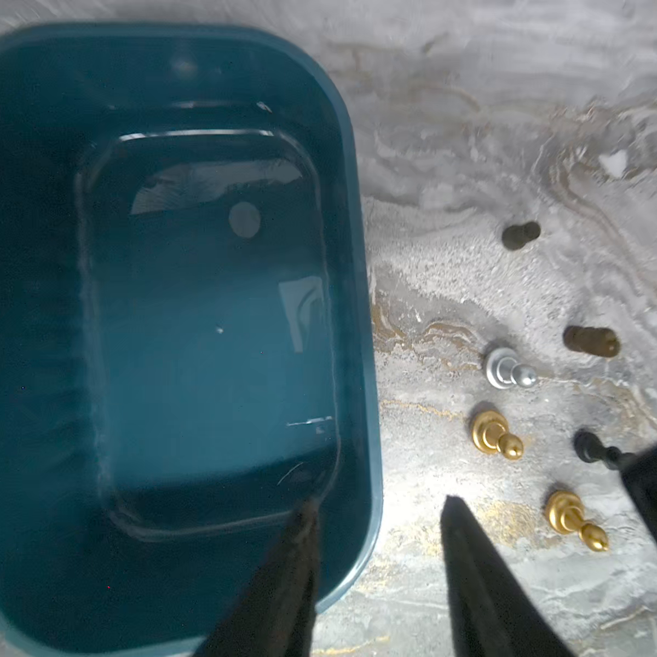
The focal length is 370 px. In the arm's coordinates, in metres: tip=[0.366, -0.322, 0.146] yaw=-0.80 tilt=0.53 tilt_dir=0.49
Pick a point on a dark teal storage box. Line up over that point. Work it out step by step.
Dark teal storage box: pixel (155, 286)
Spot straight below the gripper: (350, 412)
Gap right in the image ≈ -0.110 m
Gap up in the image ≈ 0.068 m
Image right, in the arm's axes = (cos(yaw), sin(yaw)) = (cos(-0.80), sin(-0.80)) = (0.697, -0.717)
Image up, in the arm's axes = (-sin(yaw), cos(yaw)) = (0.717, 0.697)
Move = gap right * image right + gap up * image up = -0.110 * (0.697, -0.717) + 0.068 * (0.717, 0.697) = (-0.028, 0.126) m
New position = tip + move = (0.366, -0.322) + (-0.028, 0.126) = (0.338, -0.196) m
Length of the move = sqrt((-0.028)^2 + 0.126^2) = 0.129 m
Lined up to begin with (within 0.02 m)? 0.129 >= 0.02, so no
